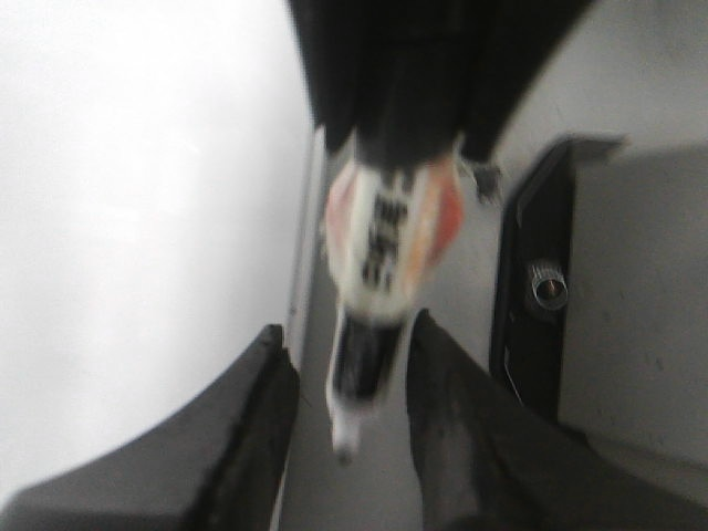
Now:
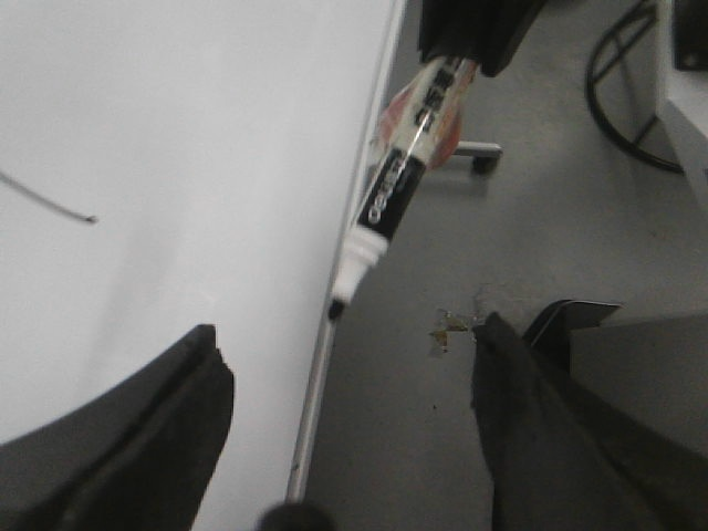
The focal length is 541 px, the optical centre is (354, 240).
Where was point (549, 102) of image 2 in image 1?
out of view
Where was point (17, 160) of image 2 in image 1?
out of view
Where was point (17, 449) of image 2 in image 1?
on the gripper
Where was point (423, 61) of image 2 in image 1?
moved
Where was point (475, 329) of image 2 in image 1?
[476, 174]
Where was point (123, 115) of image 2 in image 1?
out of view
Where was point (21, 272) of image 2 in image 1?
out of view
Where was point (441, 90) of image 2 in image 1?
moved
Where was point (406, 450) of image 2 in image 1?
hidden
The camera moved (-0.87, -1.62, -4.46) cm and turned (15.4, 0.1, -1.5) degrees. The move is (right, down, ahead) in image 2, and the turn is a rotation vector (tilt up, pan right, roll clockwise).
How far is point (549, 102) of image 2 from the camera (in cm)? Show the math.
In image 1: out of view, so can't triangulate
Depth ≈ 129.2 cm
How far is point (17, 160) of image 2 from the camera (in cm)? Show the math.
In image 1: out of view, so can't triangulate
Depth ≈ 29.3 cm
